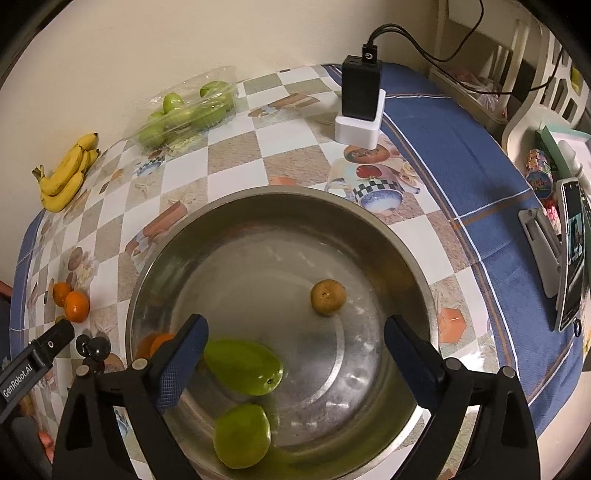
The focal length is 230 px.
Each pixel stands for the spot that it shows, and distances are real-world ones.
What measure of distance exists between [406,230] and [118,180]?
1.341ft

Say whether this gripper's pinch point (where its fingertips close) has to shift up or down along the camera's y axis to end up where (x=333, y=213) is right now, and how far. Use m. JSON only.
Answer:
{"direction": "up", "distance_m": 0.067}

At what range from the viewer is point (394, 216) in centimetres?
18.9

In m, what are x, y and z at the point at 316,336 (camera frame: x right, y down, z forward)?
(0.016, 0.061, 0.159)

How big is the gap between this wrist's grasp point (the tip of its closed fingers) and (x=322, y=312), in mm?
28

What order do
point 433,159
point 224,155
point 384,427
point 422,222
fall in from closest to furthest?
point 384,427 < point 422,222 < point 433,159 < point 224,155

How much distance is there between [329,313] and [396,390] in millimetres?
75

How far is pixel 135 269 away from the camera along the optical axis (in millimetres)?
204

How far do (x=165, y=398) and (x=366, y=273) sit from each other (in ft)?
0.498

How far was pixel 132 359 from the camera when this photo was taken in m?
0.135

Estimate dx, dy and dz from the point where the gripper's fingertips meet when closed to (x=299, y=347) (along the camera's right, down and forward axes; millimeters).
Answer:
(3, 33, 29)

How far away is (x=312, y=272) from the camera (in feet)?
0.583

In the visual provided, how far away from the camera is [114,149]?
0.334 metres

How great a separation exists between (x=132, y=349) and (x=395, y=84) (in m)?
0.513

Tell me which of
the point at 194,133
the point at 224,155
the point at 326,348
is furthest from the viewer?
the point at 194,133

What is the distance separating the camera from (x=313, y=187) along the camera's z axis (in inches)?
8.31

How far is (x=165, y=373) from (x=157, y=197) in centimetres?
24.0

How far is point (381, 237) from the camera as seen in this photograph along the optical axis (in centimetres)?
15.0

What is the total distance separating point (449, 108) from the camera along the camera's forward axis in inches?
9.97

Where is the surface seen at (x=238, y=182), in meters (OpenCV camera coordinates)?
(-0.059, -0.076, 0.227)

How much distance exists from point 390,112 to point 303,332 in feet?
0.991

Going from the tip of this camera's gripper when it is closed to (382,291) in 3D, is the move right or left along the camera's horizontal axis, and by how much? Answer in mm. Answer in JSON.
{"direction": "right", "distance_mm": 64}

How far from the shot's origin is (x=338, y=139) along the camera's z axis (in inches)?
9.11

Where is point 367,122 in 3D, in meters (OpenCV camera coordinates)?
(0.079, -0.141, 0.205)

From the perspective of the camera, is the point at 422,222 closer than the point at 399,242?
No

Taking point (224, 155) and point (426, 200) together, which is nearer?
point (426, 200)

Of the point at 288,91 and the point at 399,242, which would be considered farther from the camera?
the point at 288,91
